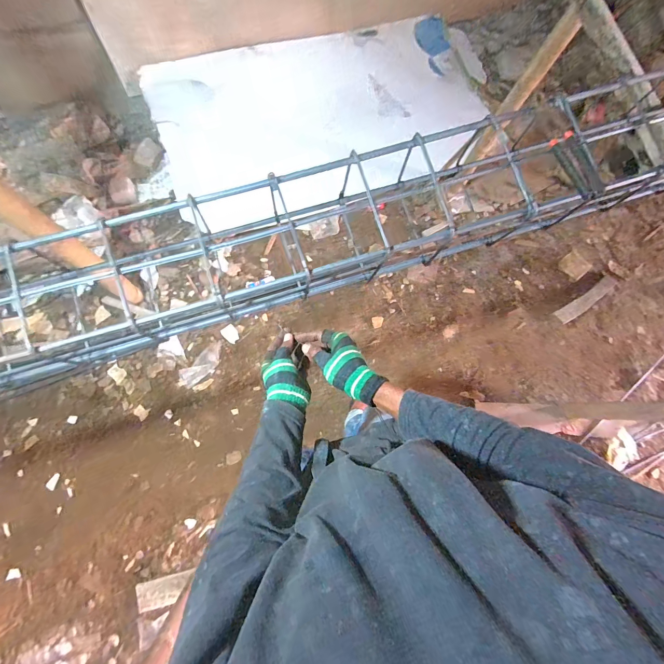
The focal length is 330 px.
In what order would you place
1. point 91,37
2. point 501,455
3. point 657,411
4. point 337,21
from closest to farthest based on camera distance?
point 501,455 < point 657,411 < point 91,37 < point 337,21

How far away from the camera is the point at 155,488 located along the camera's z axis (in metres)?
1.315

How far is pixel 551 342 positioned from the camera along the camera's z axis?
4.542ft

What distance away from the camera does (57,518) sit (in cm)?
127.3

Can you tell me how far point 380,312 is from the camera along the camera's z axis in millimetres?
1481

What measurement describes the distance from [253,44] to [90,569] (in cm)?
243.3

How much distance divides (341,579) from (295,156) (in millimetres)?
2120

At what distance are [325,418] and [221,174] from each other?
1.417m

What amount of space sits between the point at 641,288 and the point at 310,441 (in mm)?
1622

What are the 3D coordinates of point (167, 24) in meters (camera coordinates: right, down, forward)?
(-0.749, -1.405, 1.505)

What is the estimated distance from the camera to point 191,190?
170.0 cm

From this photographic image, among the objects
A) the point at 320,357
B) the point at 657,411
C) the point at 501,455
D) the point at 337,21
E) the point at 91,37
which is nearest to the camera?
the point at 501,455

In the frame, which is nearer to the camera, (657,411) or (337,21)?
(657,411)

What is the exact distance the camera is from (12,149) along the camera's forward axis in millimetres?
1589

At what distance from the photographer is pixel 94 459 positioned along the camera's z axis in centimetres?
134.2

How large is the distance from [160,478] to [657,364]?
2189 millimetres

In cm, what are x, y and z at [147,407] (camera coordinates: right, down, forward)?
(-77.5, 31.9, 138.3)

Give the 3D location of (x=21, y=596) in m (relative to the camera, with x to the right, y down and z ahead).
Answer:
(-1.137, 0.968, 1.208)

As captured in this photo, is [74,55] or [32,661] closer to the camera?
[32,661]

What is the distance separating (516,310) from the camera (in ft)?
4.892

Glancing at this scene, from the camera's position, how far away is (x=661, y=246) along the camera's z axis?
1.541 metres

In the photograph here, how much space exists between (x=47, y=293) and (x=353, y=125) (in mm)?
1778

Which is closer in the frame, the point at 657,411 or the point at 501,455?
the point at 501,455
